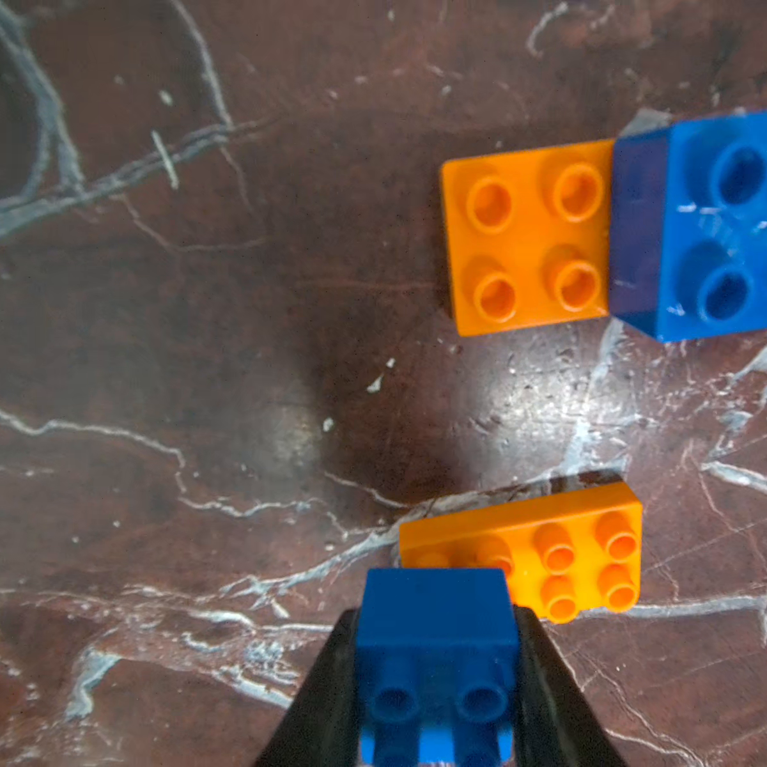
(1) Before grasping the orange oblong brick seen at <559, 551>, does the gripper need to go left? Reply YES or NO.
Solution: NO.
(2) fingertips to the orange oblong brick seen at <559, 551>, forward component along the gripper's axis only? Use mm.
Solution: 17 mm.
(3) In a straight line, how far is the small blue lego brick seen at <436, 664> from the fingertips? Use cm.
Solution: 1.4 cm.
